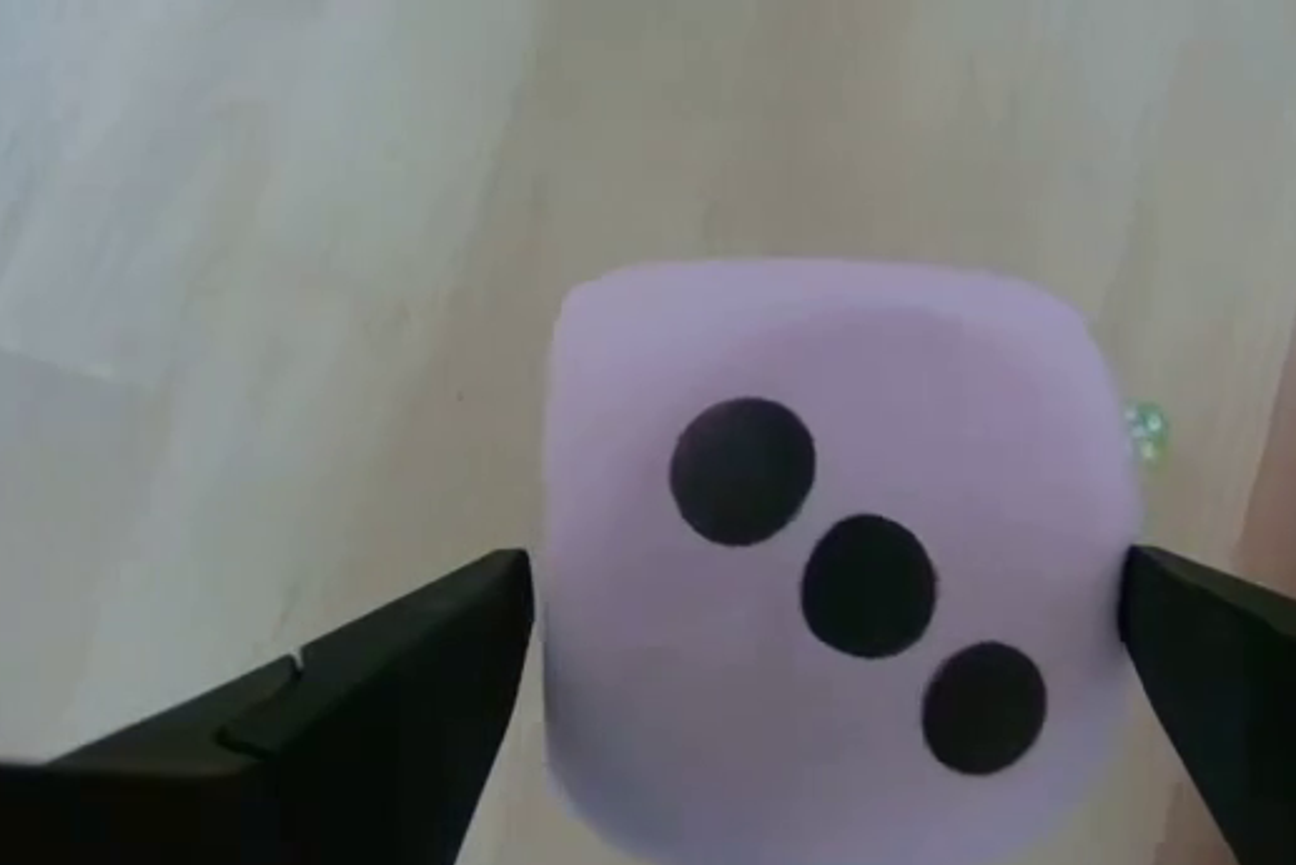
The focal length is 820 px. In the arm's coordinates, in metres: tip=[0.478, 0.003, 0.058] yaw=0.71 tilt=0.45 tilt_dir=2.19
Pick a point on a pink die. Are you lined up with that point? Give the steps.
Pink die: pixel (823, 602)
Where the gripper would land: (837, 583)
Error right in the image ≈ -0.002 m
Error up in the image ≈ -0.002 m
Image right, in the arm's axes = (cos(yaw), sin(yaw)) = (cos(0.71), sin(0.71)) = (0.758, 0.652)
Image up, in the arm's axes = (-sin(yaw), cos(yaw)) = (-0.652, 0.758)
Move = error right × image right + error up × image up = -0.002 × (0.758, 0.652) + (-0.002) × (-0.652, 0.758) = (0.000, -0.003) m
Target = tip + move = (0.478, 0.003) + (0.000, -0.003) = (0.478, 0.000) m
Length of the move = √(0.000² + (-0.003)²) = 0.003 m
Lined up (within 0.02 m)? 0.003 < 0.02, so yes
